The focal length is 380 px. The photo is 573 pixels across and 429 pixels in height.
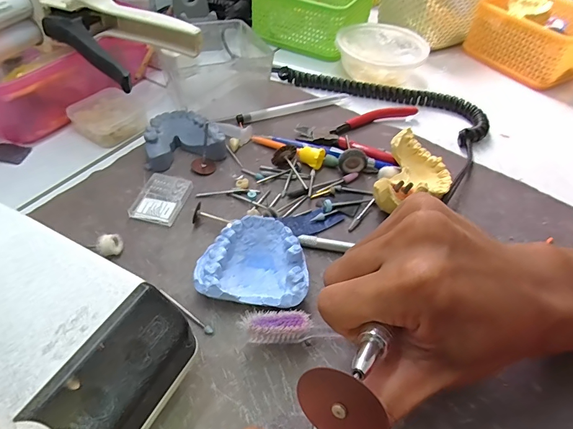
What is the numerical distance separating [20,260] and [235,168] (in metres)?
0.183

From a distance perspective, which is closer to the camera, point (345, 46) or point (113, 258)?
point (113, 258)

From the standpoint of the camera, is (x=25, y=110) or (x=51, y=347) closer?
(x=51, y=347)

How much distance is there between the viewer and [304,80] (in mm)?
433

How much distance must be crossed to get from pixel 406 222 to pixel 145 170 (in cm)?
23.7

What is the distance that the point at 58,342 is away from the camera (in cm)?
15.4

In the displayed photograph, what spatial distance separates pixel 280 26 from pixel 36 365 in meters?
0.453

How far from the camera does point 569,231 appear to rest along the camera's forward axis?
12.23 inches

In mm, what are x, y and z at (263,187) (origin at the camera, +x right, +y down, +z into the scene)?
(-19, -23, 319)

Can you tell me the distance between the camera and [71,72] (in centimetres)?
36.0

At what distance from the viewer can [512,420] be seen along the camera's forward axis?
211mm

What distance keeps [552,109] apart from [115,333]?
534 millimetres

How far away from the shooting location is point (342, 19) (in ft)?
1.464

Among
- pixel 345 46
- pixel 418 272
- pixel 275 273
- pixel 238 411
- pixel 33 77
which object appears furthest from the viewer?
pixel 345 46

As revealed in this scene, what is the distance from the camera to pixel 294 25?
472mm

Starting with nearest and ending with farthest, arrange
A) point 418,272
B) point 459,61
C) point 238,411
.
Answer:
point 418,272 < point 238,411 < point 459,61

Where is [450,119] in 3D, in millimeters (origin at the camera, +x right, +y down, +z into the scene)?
(175, -101, 408)

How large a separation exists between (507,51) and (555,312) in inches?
16.40

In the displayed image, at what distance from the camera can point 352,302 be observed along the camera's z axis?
0.527ft

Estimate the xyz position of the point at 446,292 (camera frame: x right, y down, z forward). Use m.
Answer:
(0.061, 0.030, 0.145)

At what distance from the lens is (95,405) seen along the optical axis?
149mm

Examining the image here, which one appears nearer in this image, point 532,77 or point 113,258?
point 113,258
